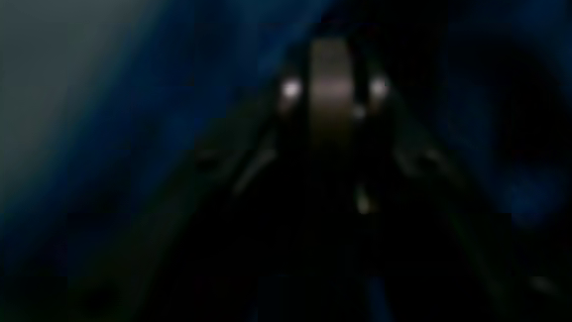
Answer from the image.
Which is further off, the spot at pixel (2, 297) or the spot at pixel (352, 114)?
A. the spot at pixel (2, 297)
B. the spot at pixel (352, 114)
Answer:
A.
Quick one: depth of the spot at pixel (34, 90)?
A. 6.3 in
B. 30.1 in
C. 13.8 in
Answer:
A.
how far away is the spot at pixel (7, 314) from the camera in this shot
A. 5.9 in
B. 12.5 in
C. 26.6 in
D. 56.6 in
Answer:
A.
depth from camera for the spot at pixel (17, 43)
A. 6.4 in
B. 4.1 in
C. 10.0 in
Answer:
A.
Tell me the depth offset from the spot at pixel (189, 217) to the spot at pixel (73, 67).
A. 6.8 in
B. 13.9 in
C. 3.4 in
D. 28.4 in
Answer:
C.
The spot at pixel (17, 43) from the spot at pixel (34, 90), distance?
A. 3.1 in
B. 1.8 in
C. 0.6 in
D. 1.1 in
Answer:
C.
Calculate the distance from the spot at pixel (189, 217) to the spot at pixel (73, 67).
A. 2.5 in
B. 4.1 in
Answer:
B.
